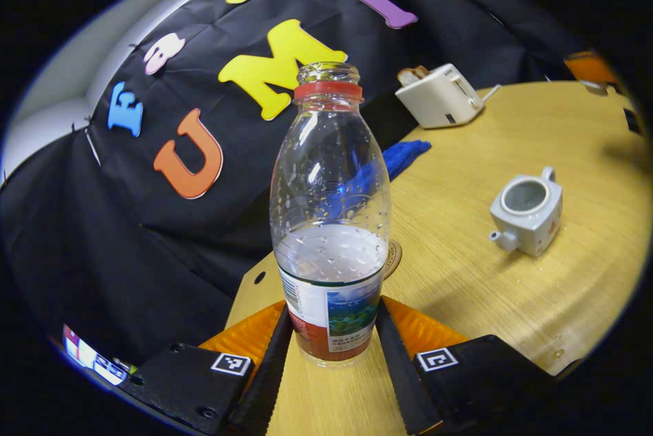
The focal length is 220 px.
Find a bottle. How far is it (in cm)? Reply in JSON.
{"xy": [328, 190], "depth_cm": 8.9}
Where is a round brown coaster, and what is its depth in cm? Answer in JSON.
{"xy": [393, 258], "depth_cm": 30.6}
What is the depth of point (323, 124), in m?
0.091
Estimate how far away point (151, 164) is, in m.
0.628
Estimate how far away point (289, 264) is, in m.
0.100
